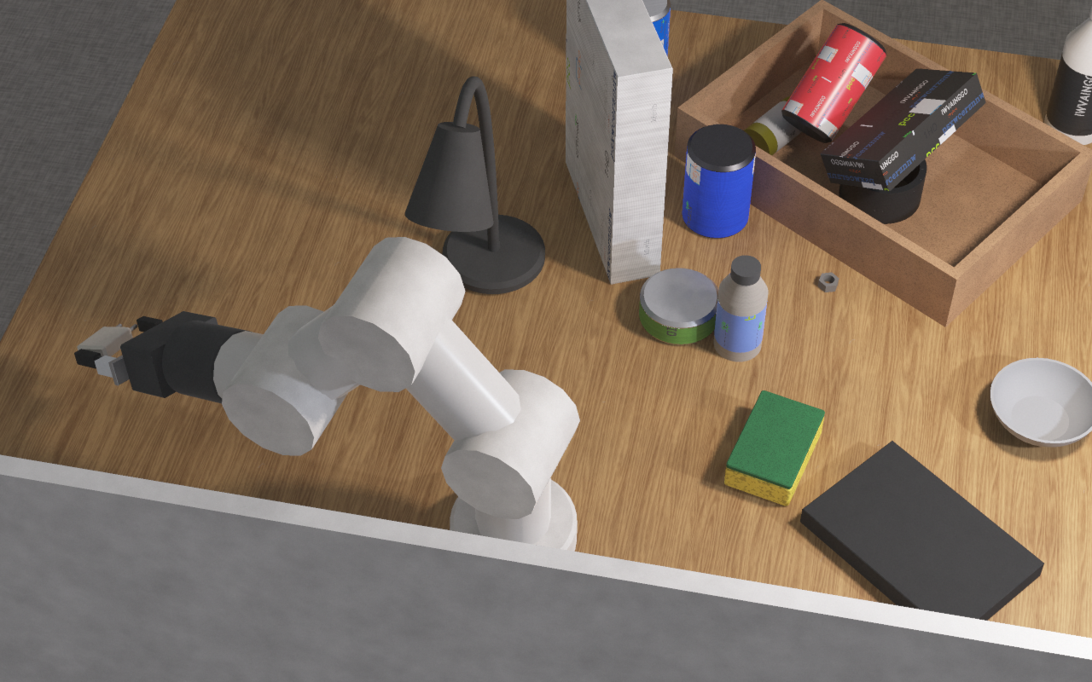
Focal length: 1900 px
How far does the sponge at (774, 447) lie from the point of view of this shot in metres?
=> 1.86 metres
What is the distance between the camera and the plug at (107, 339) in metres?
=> 1.86 metres
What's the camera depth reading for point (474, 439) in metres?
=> 1.67 metres
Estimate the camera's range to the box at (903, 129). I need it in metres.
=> 2.04 metres
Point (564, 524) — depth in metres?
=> 1.81 metres
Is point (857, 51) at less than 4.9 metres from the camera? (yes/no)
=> Yes
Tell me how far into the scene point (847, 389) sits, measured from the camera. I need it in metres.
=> 1.96 metres
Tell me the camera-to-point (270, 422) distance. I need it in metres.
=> 1.68 metres
